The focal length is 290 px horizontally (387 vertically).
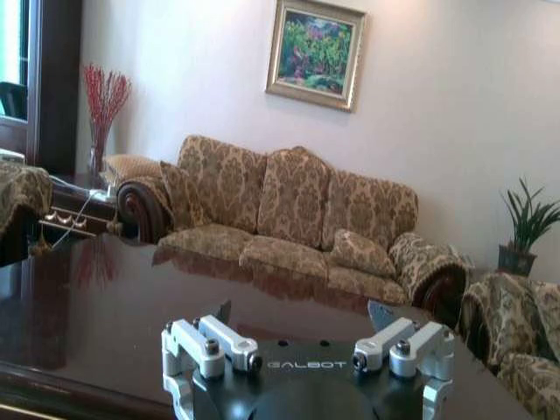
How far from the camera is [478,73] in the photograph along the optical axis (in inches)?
97.34

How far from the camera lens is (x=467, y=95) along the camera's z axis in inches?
98.08

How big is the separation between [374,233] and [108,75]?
102.50 inches

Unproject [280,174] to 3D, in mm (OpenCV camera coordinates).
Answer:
(-17, -245, 2363)

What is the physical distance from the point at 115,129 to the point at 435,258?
2835mm

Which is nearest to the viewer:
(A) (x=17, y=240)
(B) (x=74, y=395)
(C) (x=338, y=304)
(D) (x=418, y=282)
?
(B) (x=74, y=395)

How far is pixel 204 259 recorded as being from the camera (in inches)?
55.53

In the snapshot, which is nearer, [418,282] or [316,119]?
[418,282]

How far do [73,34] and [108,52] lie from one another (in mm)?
274

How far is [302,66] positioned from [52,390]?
2.427m

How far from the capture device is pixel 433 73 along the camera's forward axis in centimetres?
249.4

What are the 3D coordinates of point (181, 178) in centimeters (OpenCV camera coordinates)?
(-71.0, -19.0, 199.9)

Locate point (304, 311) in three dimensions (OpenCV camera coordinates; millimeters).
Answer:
(88, 285, 1111)

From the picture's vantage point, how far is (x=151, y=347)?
0.735m

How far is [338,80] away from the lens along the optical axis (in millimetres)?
2540

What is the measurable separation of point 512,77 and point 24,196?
138.11 inches

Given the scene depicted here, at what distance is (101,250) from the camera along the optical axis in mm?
1228

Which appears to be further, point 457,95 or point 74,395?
point 457,95

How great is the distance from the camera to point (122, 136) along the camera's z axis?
8.881ft

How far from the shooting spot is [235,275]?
51.22 inches

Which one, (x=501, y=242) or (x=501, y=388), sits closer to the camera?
(x=501, y=388)

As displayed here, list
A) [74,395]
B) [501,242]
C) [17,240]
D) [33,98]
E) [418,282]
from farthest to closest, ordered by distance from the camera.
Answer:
[501,242] > [33,98] > [418,282] > [17,240] > [74,395]

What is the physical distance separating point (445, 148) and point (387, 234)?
88.1 cm
